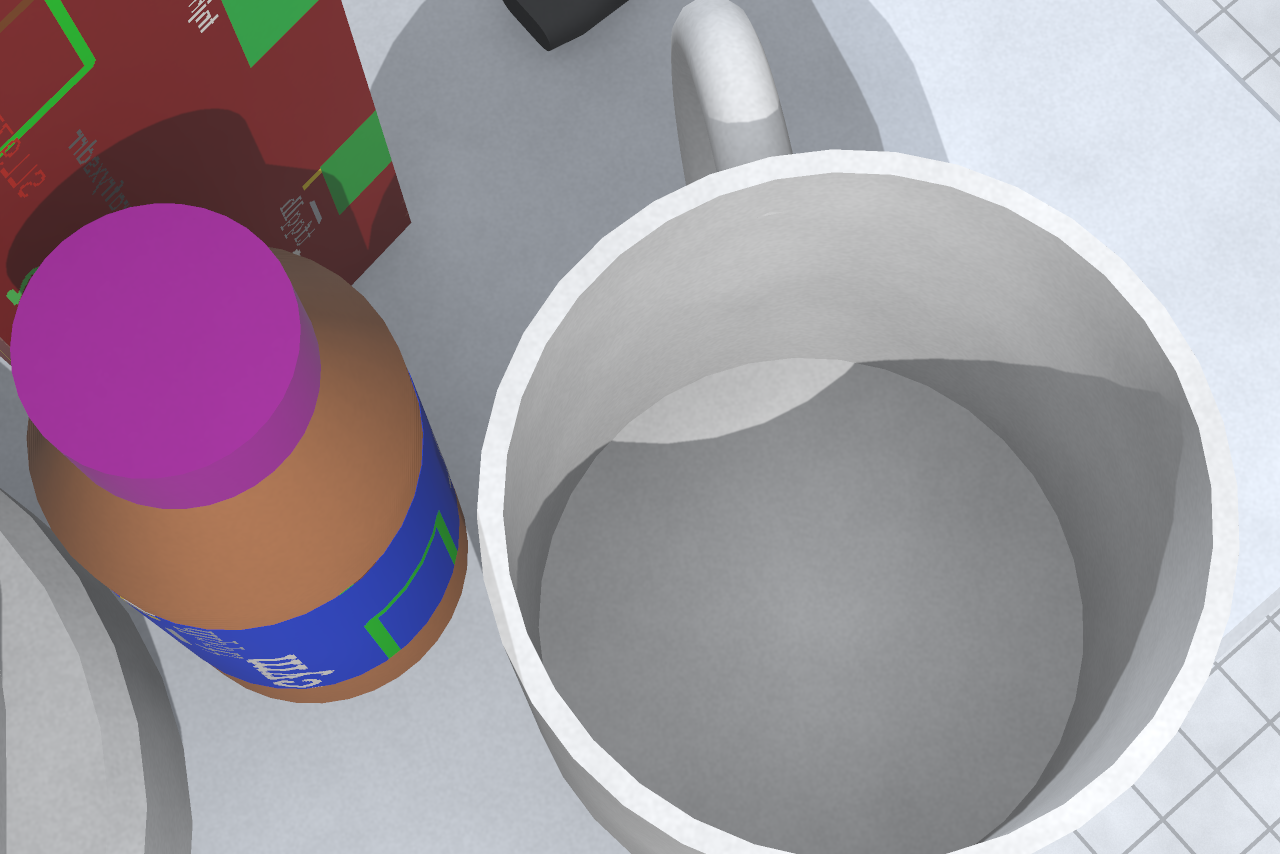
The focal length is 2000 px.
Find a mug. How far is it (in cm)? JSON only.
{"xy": [850, 501], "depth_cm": 30.3}
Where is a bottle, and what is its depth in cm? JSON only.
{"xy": [238, 452], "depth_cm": 20.4}
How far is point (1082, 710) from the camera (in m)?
0.283
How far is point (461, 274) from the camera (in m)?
0.318
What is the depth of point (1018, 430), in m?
0.297
